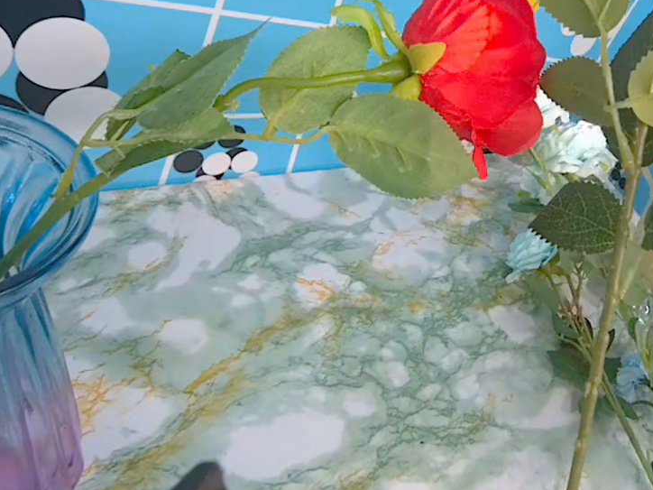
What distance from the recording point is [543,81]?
0.23m

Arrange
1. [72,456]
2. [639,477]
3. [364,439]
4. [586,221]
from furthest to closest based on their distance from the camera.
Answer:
[639,477] → [364,439] → [72,456] → [586,221]

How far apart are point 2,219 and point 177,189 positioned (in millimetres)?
302

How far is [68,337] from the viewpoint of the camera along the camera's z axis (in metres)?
0.48

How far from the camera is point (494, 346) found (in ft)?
1.85

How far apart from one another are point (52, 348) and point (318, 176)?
359mm

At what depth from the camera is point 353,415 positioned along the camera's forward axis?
489mm

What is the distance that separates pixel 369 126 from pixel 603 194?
95 mm

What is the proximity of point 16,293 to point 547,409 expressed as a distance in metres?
0.44

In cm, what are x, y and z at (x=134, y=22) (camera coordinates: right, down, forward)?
(-13.5, -15.6, 46.7)

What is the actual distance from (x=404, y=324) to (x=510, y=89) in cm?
35.1

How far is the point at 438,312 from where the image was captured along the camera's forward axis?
575 mm

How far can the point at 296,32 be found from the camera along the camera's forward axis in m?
0.53

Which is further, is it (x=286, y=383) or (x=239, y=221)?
(x=239, y=221)

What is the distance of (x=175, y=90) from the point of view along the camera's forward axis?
0.24m

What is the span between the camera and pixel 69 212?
259 mm

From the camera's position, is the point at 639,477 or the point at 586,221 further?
the point at 639,477

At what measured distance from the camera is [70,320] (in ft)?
1.60

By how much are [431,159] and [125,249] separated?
14.20 inches

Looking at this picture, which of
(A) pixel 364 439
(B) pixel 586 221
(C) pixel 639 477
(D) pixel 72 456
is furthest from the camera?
(C) pixel 639 477

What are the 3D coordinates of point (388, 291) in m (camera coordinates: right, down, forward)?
(0.063, 0.038, 0.576)

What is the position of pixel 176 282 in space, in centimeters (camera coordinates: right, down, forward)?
(-11.1, 2.3, 52.7)

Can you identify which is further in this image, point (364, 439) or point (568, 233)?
point (364, 439)
